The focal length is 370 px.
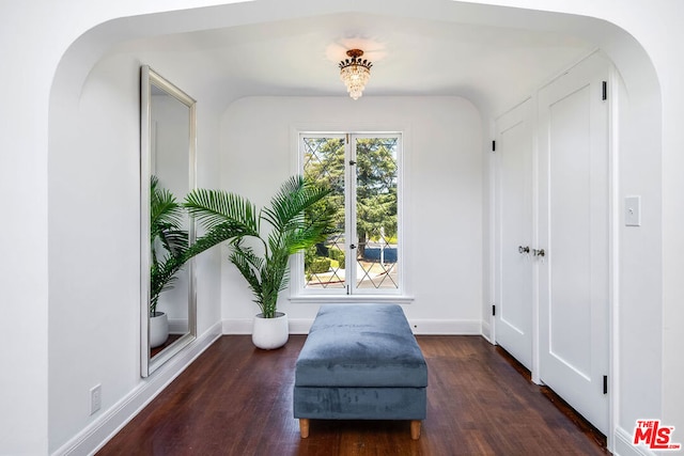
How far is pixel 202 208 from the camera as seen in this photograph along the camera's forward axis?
113 inches

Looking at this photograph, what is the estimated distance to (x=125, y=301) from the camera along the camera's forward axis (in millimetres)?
2143

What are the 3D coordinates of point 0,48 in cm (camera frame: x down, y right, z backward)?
(-76, -145, -156)

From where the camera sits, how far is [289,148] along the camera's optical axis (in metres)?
3.74

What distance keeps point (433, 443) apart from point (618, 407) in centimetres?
93

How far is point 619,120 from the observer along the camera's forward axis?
5.91 feet

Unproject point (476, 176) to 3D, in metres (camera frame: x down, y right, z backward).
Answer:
(-0.52, 1.36, -3.74)

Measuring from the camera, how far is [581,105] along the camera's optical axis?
6.97 ft

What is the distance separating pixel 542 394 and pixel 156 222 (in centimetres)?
283

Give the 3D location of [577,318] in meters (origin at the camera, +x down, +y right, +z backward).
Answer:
(0.54, 1.40, -2.18)

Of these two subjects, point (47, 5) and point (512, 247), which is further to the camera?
point (512, 247)

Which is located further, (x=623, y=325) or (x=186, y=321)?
(x=186, y=321)

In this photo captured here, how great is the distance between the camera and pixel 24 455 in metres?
1.57

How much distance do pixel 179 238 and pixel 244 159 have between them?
126 cm

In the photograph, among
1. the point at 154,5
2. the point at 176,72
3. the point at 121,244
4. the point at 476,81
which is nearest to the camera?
the point at 154,5

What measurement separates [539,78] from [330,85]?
1.71 m

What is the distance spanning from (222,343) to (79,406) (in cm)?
174

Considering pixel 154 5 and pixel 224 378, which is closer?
pixel 154 5

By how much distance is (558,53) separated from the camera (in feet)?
7.51

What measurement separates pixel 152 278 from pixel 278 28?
5.98 ft

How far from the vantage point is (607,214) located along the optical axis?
190 centimetres

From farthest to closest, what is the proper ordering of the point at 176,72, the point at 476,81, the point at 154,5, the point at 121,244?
1. the point at 476,81
2. the point at 176,72
3. the point at 121,244
4. the point at 154,5

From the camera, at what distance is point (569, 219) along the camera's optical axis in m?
2.27
